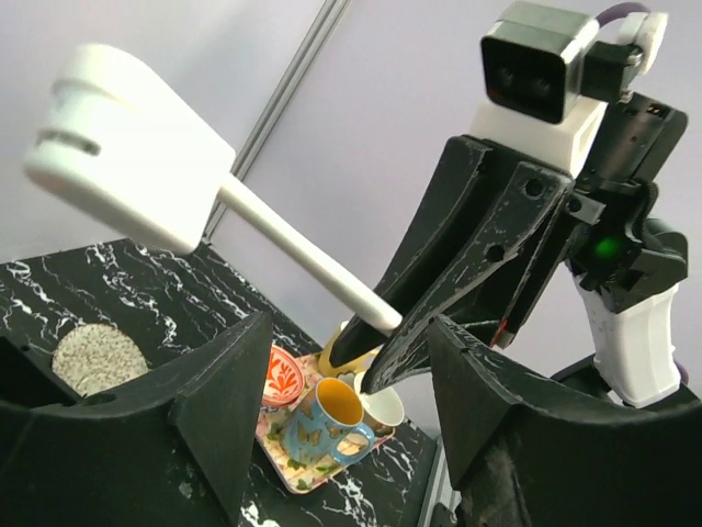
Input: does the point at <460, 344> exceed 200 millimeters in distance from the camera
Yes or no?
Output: no
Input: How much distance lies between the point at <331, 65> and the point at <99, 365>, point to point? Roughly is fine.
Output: around 68 centimeters
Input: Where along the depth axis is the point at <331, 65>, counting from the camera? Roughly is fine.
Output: around 85 centimeters
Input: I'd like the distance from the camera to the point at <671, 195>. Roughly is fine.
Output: around 70 centimeters
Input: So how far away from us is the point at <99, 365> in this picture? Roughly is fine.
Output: around 58 centimeters
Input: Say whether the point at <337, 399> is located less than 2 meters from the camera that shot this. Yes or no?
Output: yes
